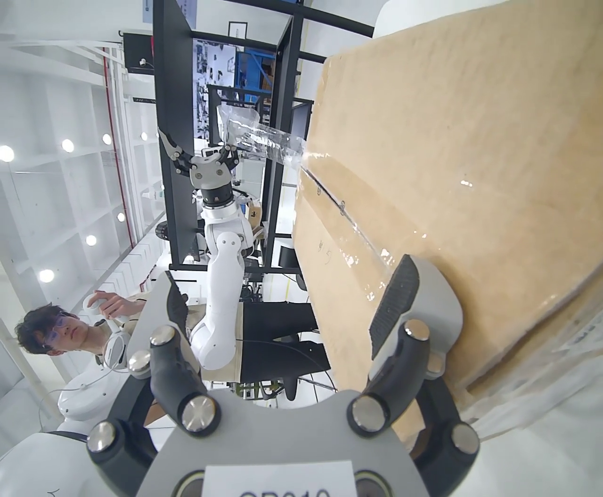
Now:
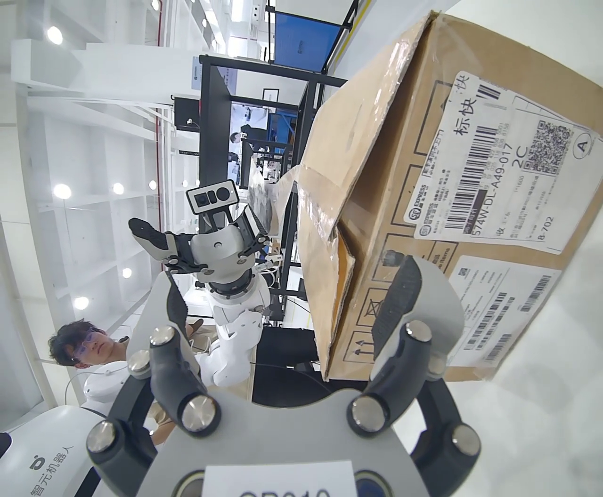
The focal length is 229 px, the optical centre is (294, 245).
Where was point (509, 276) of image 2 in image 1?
out of view
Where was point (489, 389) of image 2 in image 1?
[526, 432]
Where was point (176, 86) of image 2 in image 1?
[124, 20]
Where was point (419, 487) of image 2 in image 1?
on the gripper
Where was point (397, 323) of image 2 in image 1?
on the gripper
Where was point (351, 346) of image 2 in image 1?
hidden
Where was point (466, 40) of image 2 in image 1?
out of view
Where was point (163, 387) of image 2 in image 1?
on the gripper
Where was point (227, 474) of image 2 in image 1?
on the gripper
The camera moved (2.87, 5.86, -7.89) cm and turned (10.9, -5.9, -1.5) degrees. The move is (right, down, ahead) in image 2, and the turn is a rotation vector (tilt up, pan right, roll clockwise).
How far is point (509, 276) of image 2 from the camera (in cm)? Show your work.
Match in image 1: out of view, so can't triangulate
Depth by eye ≈ 14.8 cm
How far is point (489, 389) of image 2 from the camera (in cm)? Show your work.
Match in image 1: (526, 432)
Lens distortion: too large to triangulate
Depth by eye ≈ 19.3 cm
